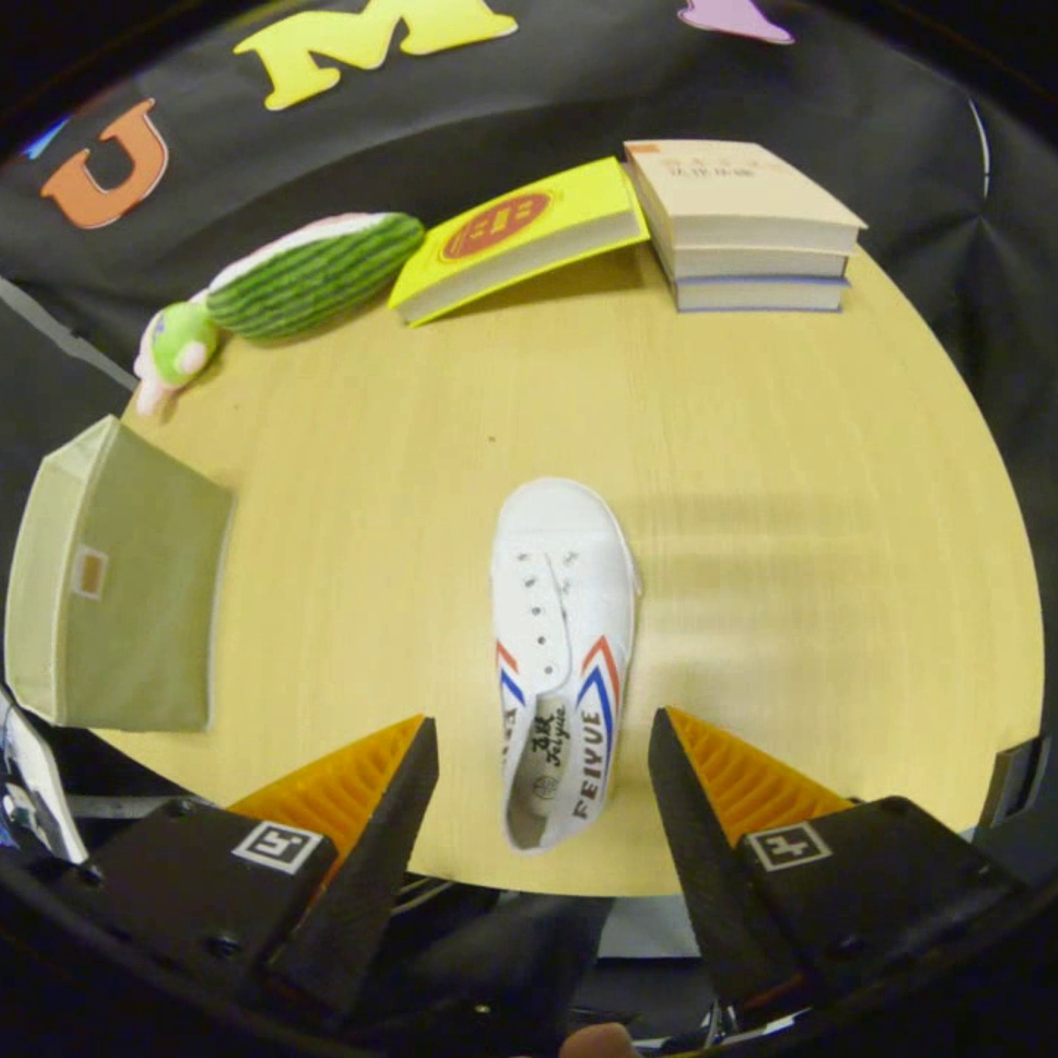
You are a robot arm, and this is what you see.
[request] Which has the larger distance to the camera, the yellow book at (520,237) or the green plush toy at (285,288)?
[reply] green plush toy
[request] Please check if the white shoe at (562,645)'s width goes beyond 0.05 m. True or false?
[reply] True.
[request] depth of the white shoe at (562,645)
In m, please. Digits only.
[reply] 0.247
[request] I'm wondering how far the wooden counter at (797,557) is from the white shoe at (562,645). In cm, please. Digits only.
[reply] 17.0
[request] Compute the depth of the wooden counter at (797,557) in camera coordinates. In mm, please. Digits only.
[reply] 283
